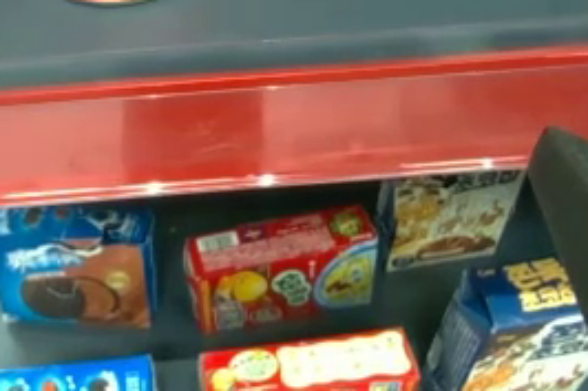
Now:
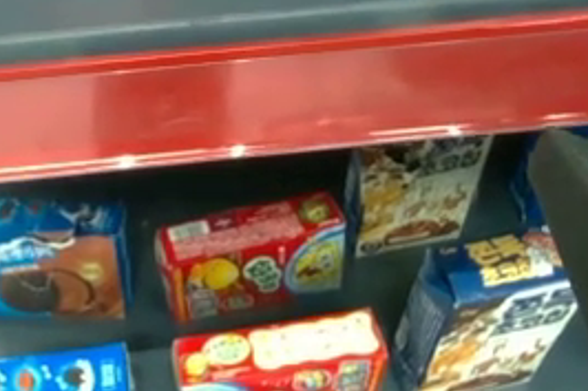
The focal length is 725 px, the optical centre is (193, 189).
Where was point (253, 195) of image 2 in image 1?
[284, 206]
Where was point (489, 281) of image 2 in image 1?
[528, 306]
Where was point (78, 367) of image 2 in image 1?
[103, 379]
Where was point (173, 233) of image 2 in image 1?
[202, 243]
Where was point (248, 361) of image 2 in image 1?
[276, 378]
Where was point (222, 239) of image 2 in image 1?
[251, 252]
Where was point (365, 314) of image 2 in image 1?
[397, 334]
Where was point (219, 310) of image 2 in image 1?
[247, 322]
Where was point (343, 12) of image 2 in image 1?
[394, 36]
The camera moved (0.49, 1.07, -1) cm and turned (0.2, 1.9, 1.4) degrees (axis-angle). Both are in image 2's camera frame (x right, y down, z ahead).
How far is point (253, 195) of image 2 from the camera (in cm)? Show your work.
In image 1: (284, 206)
Lens distortion: small
Without the rotation = (284, 206) rotated by (-0.2, -1.9, -1.4) degrees = (260, 207)
Parallax in y = 207 - 195 = 12 px
Pixels from centre = 207 - 189 = 18 px
Depth = (focal length × move down - pixels from centre × move ahead) / parallax = (725 × 1.07 - 18 × (-1)) / 12 = (775.75 - (-18)) / 12 = 793.75 / 12 = 66.1 cm
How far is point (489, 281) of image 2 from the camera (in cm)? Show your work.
In image 1: (528, 306)
Lens distortion: small
Without the rotation = (528, 306) rotated by (-0.2, -1.9, -1.4) degrees = (502, 299)
Parallax in y = 299 - 281 = 18 px
Pixels from centre = 299 - 189 = 110 px
Depth = (focal length × move down - pixels from centre × move ahead) / parallax = (725 × 1.07 - 110 × (-1)) / 18 = (775.75 - (-110)) / 18 = 885.75 / 18 = 49.2 cm
